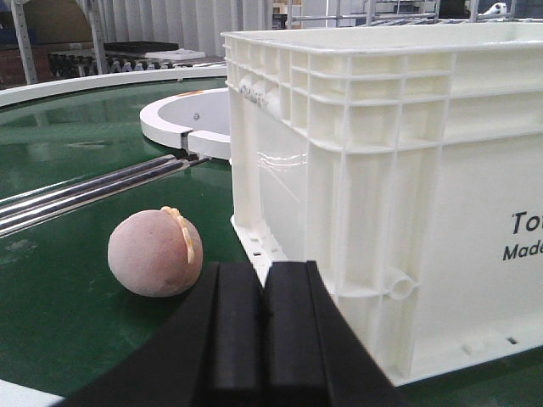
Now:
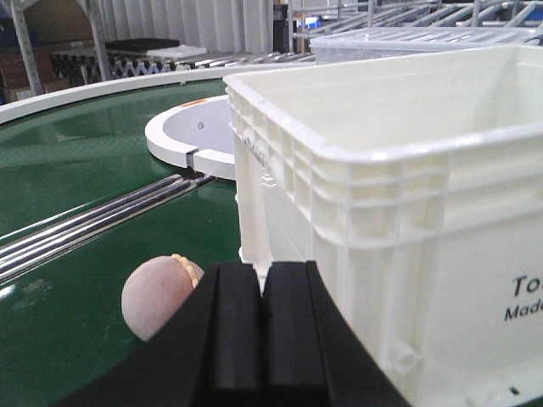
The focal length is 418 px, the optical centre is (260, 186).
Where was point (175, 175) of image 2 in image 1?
[168, 156]
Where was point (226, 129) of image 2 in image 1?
[222, 119]
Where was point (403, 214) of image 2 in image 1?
[403, 120]
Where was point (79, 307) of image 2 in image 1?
[63, 264]
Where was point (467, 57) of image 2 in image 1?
[465, 29]
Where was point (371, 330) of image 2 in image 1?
[366, 253]
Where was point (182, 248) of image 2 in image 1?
hidden
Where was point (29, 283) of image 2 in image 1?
[12, 243]
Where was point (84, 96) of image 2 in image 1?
[79, 87]
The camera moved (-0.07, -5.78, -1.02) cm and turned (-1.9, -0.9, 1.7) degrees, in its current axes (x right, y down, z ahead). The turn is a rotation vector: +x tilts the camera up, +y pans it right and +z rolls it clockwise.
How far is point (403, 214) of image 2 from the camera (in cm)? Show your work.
Match in image 1: (403, 120)
Lens distortion: small
Corrected for the turn = (403, 120) rotated by (1.9, 0.9, -1.7) degrees = (409, 101)
Shift in y = 101 - 214 = -113 px
Pixels from centre = 101 - 186 = -85 px
Depth = (focal length · move down - pixels from centre · move ahead) / shift = (418 · (-5.78) - (-85) · (-1.02)) / (-113) = (-2416.04 - 86.7) / (-113) = -2502.74 / (-113) = 22.1 cm
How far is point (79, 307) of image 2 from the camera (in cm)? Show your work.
Match in image 1: (63, 264)
Lens distortion: small
Corrected for the turn = (63, 264) rotated by (1.9, 0.9, -1.7) degrees = (74, 255)
Shift in y = 255 - 307 = -52 px
Pixels from centre = 255 - 186 = 69 px
Depth = (focal length · move down - pixels from centre · move ahead) / shift = (418 · (-5.78) - 69 · (-1.02)) / (-52) = (-2416.04 - (-70.38)) / (-52) = -2345.66 / (-52) = 45.1 cm
